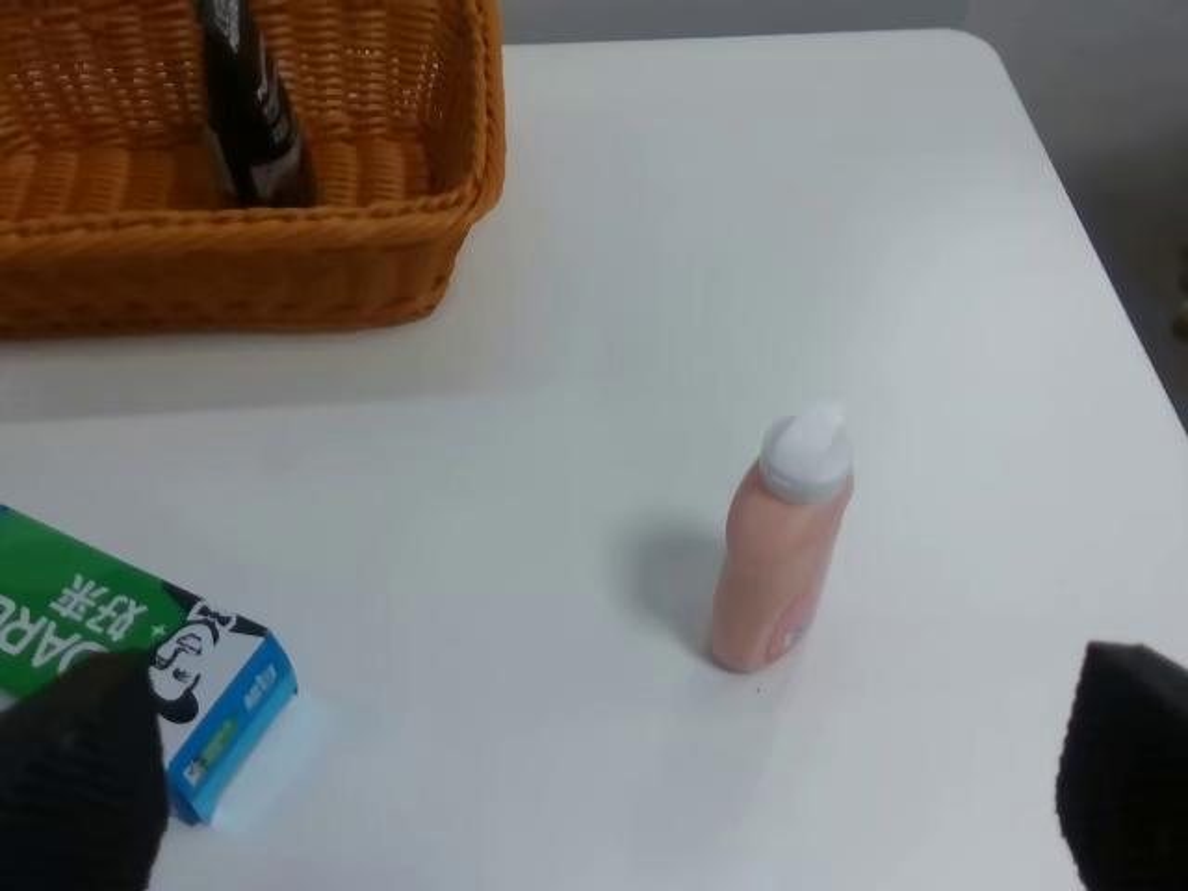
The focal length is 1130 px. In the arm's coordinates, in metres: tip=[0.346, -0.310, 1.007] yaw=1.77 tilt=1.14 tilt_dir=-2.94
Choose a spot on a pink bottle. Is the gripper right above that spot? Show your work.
Pink bottle: pixel (778, 546)
Going straight down, the gripper lands: below the picture
Error right in the picture ≈ 0.060 m
Error up in the picture ≈ 0.158 m
Picture right, in the arm's axes = (cos(yaw), sin(yaw)) = (cos(1.77), sin(1.77)) = (-0.198, 0.980)
Picture up, in the arm's axes = (-sin(yaw), cos(yaw)) = (-0.980, -0.198)
Move = error right × picture right + error up × picture up = 0.060 × (-0.198, 0.980) + 0.158 × (-0.980, -0.198) = (-0.167, 0.028) m
Target = tip + move = (0.346, -0.310) + (-0.167, 0.028) = (0.179, -0.282) m
Length of the move = √((-0.167)² + 0.028²) = 0.169 m
Lined up (within 0.02 m)? 0.169 ≥ 0.02, so no
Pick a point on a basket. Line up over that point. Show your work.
Basket: pixel (225, 270)
Going straight down, the gripper lands: below the picture
Error right in the picture ≈ -0.147 m
Error up in the picture ≈ 0.313 m
Picture right, in the arm's axes = (cos(yaw), sin(yaw)) = (cos(1.77), sin(1.77)) = (-0.198, 0.980)
Picture up, in the arm's axes = (-sin(yaw), cos(yaw)) = (-0.980, -0.198)
Move = error right × picture right + error up × picture up = -0.147 × (-0.198, 0.980) + 0.313 × (-0.980, -0.198) = (-0.278, -0.206) m
Target = tip + move = (0.346, -0.310) + (-0.278, -0.206) = (0.068, -0.516) m
Length of the move = √((-0.278)² + (-0.206)²) = 0.346 m
Lined up before the move (within 0.02 m)? 0.346 ≥ 0.02, so no
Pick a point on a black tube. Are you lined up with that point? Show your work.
Black tube: pixel (251, 103)
Going straight down, the gripper lands: below the picture
Error right in the picture ≈ -0.139 m
Error up in the picture ≈ 0.374 m
Picture right, in the arm's axes = (cos(yaw), sin(yaw)) = (cos(1.77), sin(1.77)) = (-0.198, 0.980)
Picture up, in the arm's axes = (-sin(yaw), cos(yaw)) = (-0.980, -0.198)
Move = error right × picture right + error up × picture up = -0.139 × (-0.198, 0.980) + 0.374 × (-0.980, -0.198) = (-0.339, -0.210) m
Target = tip + move = (0.346, -0.310) + (-0.339, -0.210) = (0.007, -0.520) m
Length of the move = √((-0.339)² + (-0.210)²) = 0.399 m
Lined up (within 0.02 m)? 0.399 ≥ 0.02, so no
